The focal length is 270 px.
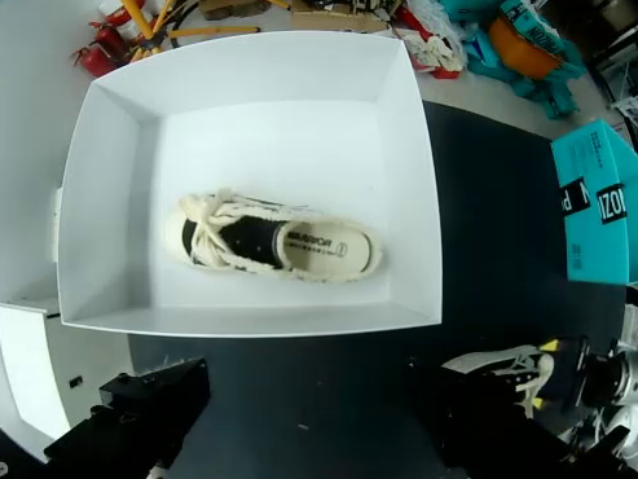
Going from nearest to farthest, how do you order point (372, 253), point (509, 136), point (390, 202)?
point (372, 253)
point (390, 202)
point (509, 136)

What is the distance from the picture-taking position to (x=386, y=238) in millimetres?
350

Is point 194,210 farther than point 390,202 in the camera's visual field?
No

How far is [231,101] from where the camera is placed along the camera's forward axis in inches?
13.76

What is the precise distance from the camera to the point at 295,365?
12.86 inches

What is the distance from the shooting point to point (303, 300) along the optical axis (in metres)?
0.34

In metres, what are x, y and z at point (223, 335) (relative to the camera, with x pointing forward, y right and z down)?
(0.194, -0.074, 0.074)

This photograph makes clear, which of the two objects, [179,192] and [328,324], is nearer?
[328,324]

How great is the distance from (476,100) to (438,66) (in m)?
0.29

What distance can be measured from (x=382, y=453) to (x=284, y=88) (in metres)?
0.56

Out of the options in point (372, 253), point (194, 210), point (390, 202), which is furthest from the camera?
point (390, 202)

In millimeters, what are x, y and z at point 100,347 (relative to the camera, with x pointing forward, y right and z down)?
(548, -624, 291)

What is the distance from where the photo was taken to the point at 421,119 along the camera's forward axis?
0.23 metres

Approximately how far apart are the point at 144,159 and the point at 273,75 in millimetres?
226

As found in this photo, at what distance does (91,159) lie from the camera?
0.785ft

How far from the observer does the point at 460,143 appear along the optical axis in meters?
0.38

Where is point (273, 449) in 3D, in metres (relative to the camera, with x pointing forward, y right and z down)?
(0.311, -0.064, 0.307)

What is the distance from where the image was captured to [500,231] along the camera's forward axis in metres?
0.36

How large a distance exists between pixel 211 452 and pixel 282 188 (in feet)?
1.35

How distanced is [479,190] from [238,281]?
37.6cm

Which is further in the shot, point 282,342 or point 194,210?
point 282,342

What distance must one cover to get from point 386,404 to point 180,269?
342 mm

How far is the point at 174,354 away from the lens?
12.45 inches
